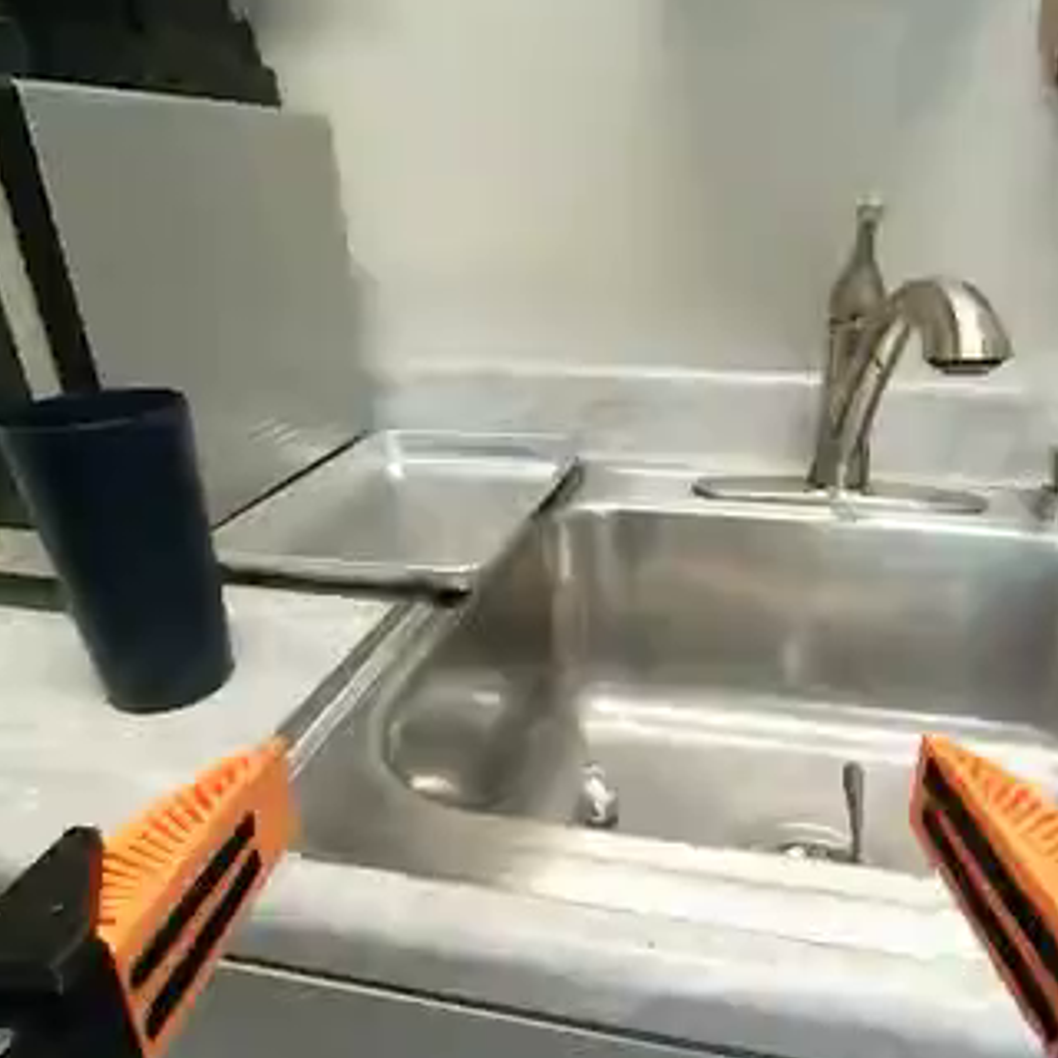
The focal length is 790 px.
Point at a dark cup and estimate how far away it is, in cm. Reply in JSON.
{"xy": [107, 461], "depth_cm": 38.4}
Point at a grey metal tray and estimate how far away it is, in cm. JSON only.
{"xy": [414, 510], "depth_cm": 72.5}
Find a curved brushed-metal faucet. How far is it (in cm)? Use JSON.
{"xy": [957, 328], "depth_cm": 48.1}
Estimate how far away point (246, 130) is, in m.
0.608
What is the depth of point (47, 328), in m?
0.456
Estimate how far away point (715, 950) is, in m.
0.318
